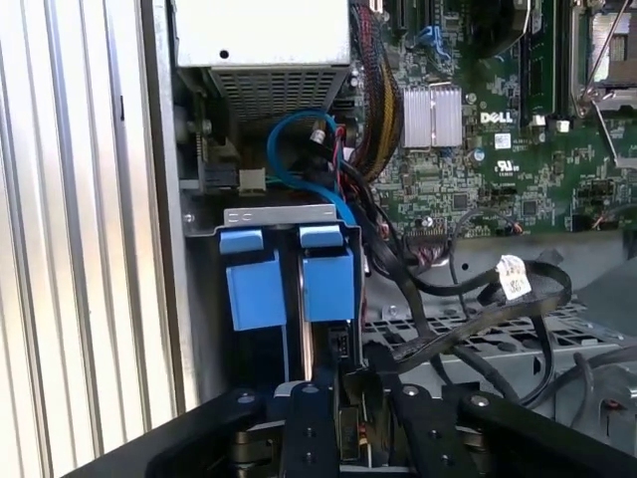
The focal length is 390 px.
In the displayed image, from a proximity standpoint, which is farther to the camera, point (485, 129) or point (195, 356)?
point (485, 129)

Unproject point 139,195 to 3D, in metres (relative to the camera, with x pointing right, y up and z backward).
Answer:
(-0.137, 0.037, -0.299)

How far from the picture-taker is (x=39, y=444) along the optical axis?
12.05 inches

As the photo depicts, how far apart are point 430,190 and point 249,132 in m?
0.142

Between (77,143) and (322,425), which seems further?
(77,143)

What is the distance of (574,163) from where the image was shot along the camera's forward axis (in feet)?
1.013

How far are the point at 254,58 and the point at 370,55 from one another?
3.66 inches

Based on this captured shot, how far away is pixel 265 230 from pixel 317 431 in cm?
8.7

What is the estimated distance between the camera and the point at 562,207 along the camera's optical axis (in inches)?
12.29

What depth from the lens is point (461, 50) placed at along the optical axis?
28.9 centimetres

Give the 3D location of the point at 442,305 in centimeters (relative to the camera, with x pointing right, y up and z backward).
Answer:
(10.1, -5.0, -32.1)

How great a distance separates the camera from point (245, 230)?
155mm

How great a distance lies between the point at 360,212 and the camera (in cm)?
21.0

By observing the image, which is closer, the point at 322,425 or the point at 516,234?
the point at 322,425

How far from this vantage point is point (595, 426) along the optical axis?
0.673 ft

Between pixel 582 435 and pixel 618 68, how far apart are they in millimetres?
327

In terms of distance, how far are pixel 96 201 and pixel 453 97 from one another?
0.905 feet

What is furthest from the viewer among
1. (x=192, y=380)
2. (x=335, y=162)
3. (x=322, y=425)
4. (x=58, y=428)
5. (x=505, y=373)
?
(x=58, y=428)

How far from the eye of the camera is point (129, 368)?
0.310m

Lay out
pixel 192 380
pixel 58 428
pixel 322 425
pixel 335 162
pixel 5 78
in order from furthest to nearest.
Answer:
pixel 58 428 > pixel 5 78 > pixel 335 162 > pixel 192 380 > pixel 322 425

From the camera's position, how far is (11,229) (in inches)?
11.36

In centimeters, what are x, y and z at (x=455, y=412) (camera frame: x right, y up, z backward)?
(3.5, -4.4, -10.2)

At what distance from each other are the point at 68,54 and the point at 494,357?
0.357 metres
